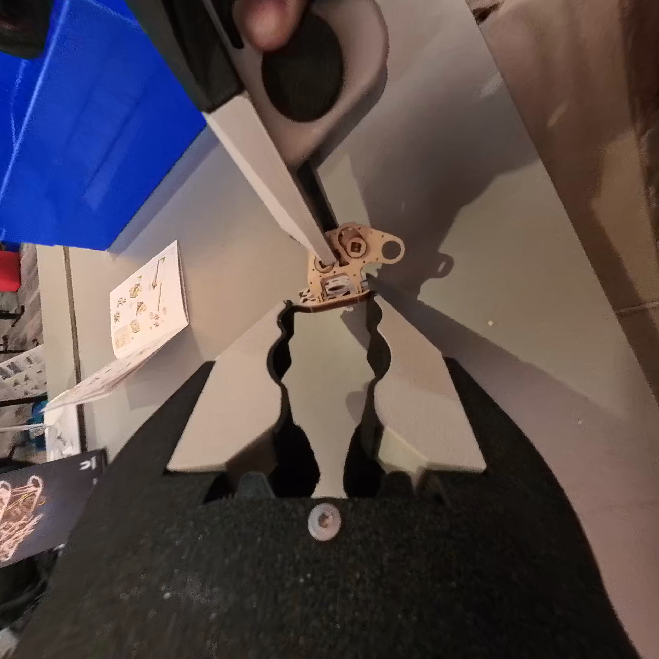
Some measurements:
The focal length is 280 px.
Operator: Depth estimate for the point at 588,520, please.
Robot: 111 millimeters
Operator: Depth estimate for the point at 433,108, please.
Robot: 147 millimeters
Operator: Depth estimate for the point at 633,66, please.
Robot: 137 millimeters
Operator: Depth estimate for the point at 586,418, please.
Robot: 112 millimeters
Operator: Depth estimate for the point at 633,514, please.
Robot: 105 millimeters
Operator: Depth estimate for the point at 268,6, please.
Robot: 75 millimeters
